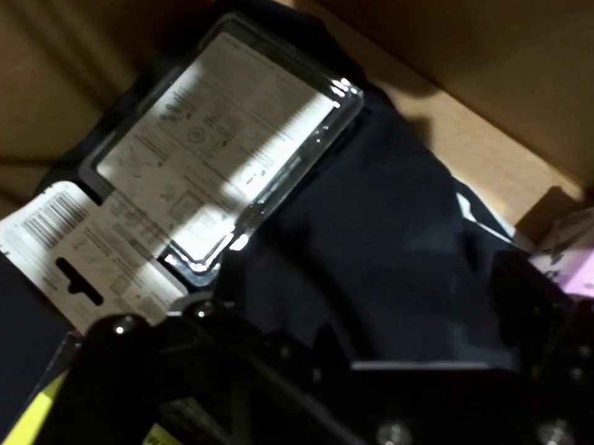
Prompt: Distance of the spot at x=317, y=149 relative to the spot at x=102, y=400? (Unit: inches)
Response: about 6.6 in

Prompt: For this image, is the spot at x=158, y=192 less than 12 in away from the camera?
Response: yes

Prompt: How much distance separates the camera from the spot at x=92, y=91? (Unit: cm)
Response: about 25.7 cm

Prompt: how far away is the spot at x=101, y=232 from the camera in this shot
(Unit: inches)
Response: about 8.6 in

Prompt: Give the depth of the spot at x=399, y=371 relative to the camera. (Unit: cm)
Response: about 9.9 cm

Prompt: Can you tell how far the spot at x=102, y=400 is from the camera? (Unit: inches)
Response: about 3.3 in

